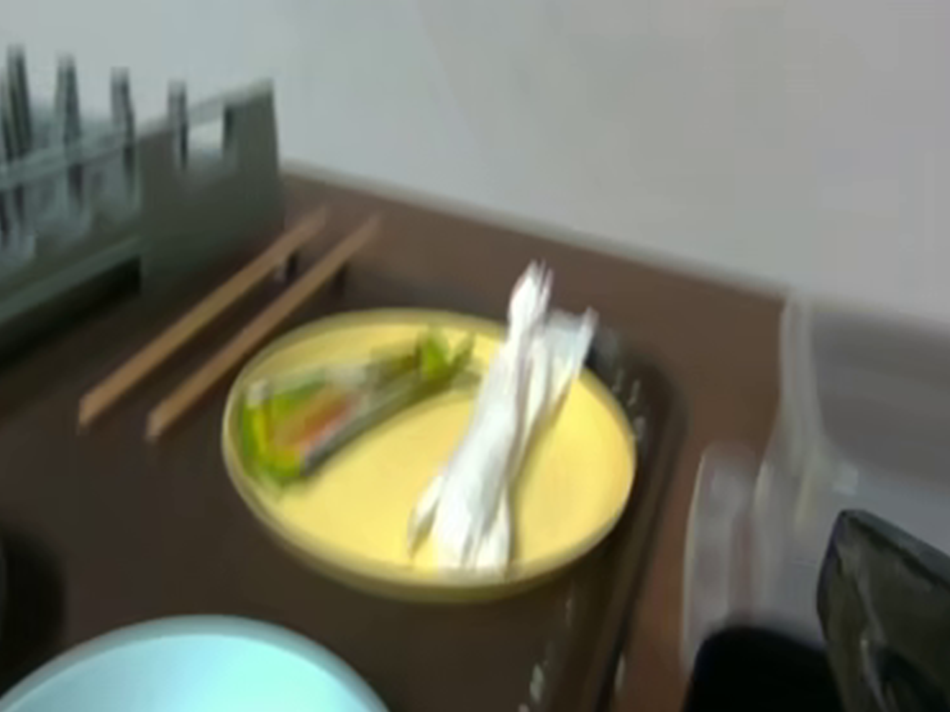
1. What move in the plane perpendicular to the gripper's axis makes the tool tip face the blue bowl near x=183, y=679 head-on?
Jog 63 mm to the left and 133 mm down.
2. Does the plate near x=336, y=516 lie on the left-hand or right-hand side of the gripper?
left
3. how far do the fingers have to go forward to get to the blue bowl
Roughly 97 mm.
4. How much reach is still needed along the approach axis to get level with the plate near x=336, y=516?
About 201 mm, forward only.
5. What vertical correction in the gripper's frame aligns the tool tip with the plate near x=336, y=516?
For the arm to point straight at the plate near x=336, y=516, its up/down shift in the tool frame is 162 mm down.
